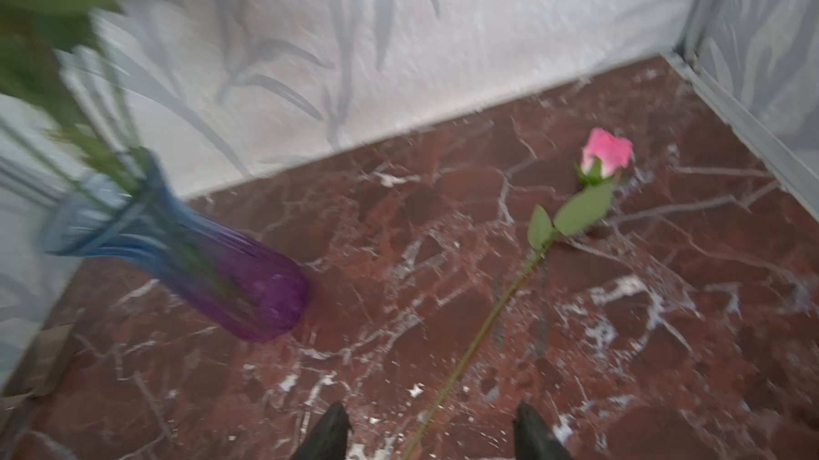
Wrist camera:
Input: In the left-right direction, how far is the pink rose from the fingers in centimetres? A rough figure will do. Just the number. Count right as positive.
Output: 22
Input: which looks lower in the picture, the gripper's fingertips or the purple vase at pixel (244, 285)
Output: The gripper's fingertips.
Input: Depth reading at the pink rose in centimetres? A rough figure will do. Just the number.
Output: 35
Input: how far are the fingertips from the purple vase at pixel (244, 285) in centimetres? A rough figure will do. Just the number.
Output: 31
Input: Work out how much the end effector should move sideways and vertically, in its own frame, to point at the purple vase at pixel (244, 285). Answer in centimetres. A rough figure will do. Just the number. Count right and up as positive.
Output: (-19, -10)
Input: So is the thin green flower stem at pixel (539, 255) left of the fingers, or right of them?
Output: right
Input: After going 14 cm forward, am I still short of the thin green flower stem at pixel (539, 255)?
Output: Yes.
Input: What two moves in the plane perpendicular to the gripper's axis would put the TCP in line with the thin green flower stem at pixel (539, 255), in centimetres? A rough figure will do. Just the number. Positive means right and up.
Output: (13, -8)
